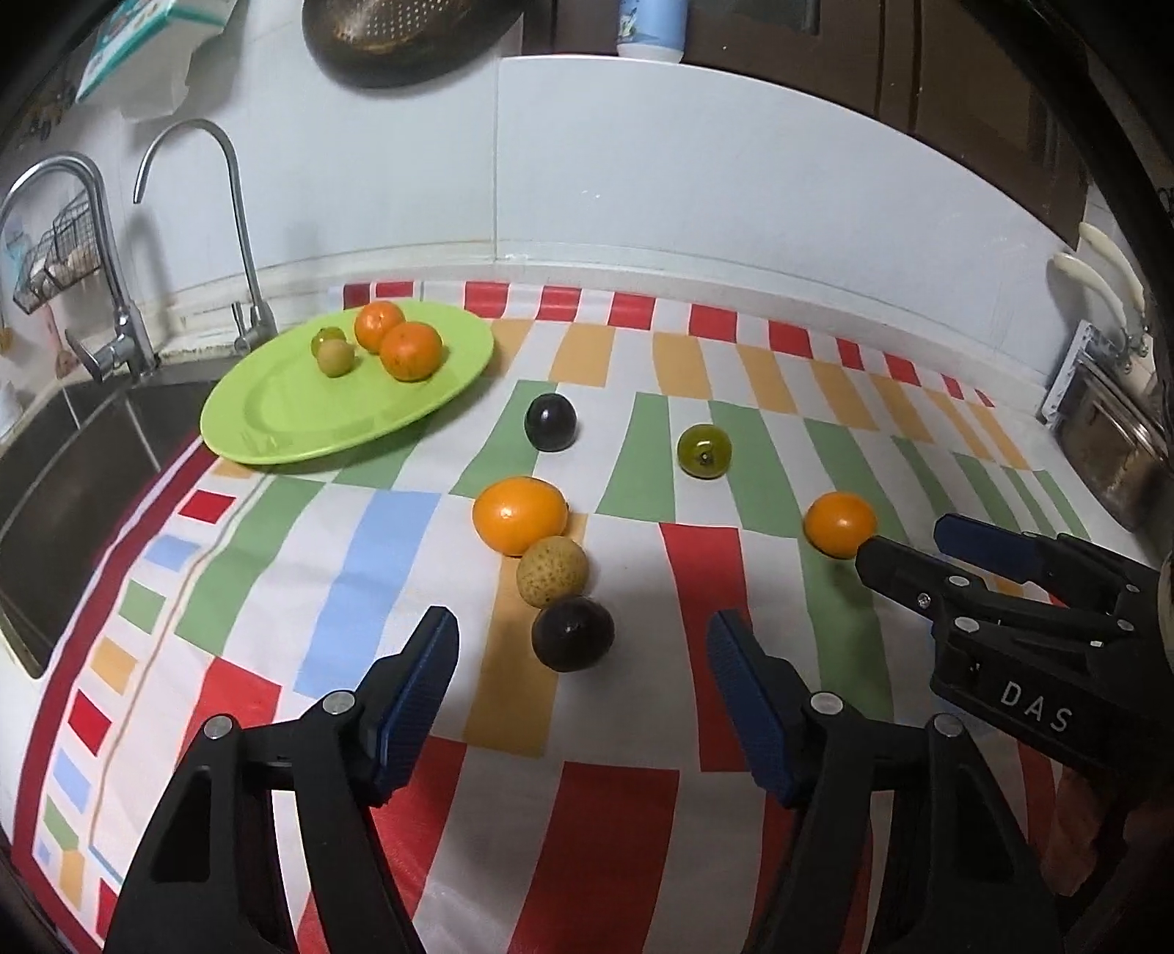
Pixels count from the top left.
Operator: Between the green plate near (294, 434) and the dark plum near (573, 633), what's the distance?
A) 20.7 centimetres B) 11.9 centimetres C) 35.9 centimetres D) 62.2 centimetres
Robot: A)
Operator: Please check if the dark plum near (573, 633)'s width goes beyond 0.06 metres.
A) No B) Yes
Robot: A)
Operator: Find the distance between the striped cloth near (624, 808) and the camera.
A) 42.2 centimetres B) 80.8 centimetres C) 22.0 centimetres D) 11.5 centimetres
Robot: D)
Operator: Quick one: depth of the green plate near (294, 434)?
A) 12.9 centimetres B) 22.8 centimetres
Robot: B)
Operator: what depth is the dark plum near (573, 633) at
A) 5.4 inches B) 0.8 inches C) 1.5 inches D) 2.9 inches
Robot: A)
